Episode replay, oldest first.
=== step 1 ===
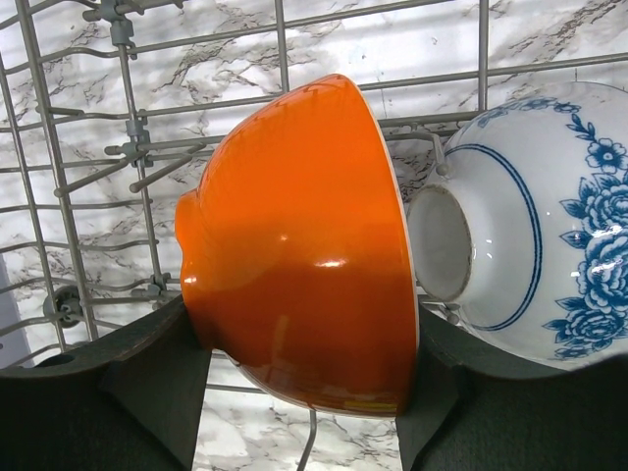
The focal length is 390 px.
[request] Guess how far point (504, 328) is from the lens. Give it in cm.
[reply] 14.3cm
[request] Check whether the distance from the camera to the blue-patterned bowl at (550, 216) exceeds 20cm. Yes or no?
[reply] No
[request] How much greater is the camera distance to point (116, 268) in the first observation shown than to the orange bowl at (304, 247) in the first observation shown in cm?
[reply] 23.3cm
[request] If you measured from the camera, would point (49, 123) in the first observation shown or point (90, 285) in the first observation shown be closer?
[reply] Point (49, 123) in the first observation shown
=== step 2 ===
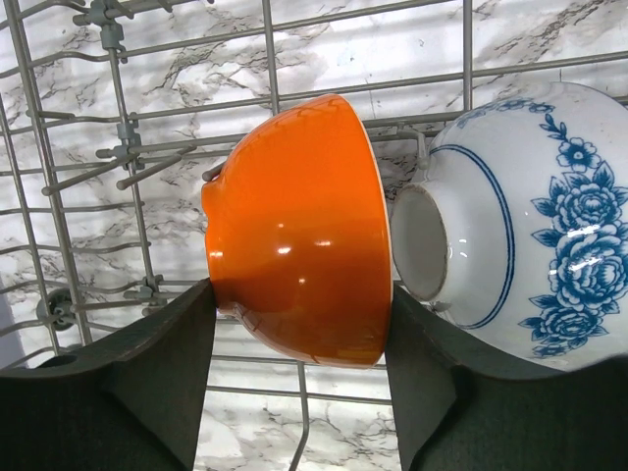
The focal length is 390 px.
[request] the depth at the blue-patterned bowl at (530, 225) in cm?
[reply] 12.1cm
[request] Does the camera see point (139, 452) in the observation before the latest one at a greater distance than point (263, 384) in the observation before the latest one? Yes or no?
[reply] No
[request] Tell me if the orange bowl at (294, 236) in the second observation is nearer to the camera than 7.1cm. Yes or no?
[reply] No
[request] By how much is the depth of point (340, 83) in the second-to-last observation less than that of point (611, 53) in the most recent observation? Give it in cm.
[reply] 10.9cm
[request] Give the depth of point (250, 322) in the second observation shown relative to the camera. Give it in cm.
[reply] 13.8cm
